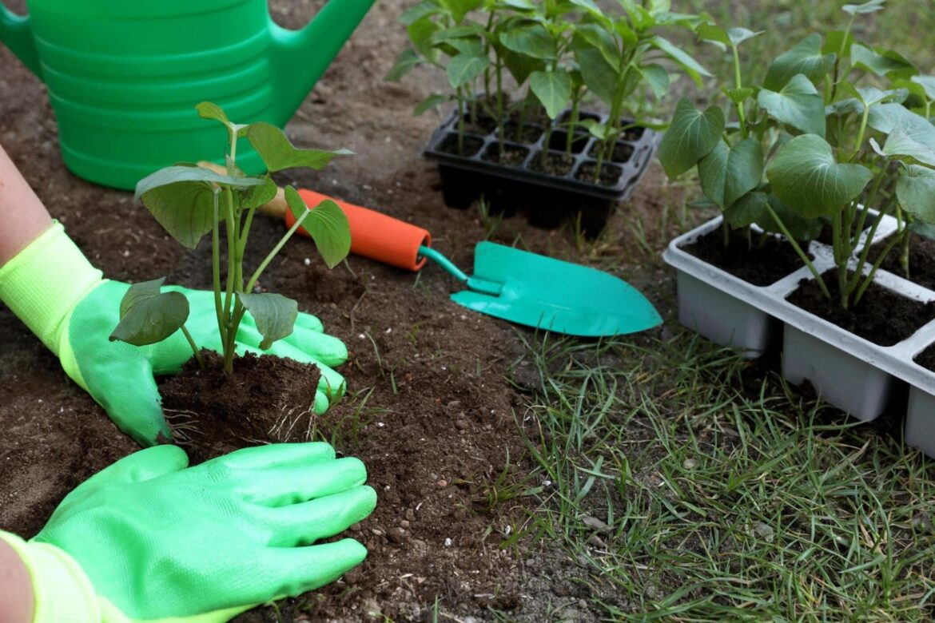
depth order the plant stem at (217,268) vs the point at (773,355) - farther ... The point at (773,355)
the orange trowel handle at (375,235) camera depth ... 35.5 inches
the garden trowel depth ... 35.4 inches
closest to lens, the point at (664,498) or the black seedling tray at (533,181) ... The point at (664,498)
the point at (182,114) z distance from camera ... 36.8 inches
camera range to the point at (398,200) ... 39.1 inches
